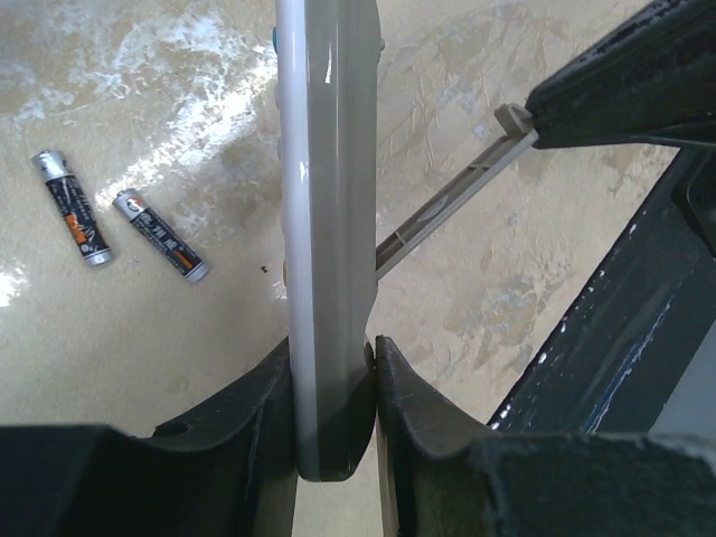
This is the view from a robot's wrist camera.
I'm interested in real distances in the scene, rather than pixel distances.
Input: Tell me how far it is between pixel 488,243 and pixel 625,311. Tell me briefly.
Output: Straight line: 12.2 centimeters.
Input: Of pixel 445,246 and pixel 669,39, which is a longer way from the camera? Tell me briefly.
Output: Pixel 445,246 is further away.
Input: Depth of pixel 567,59 from the viewer? Tell me briefly.
Output: Close to 26.6 centimeters.
Input: Depth reading at pixel 571,57? Tell me briefly.
Output: Roughly 26.7 centimeters.
Input: Find how much deeper pixel 488,243 is than pixel 248,124 in this image. Tell me briefly.
Output: Pixel 488,243 is 5.7 centimeters farther back.
Input: Along the viewing direction, how far away is pixel 625,311? Tell me briefly.
Output: Roughly 28.9 centimeters.
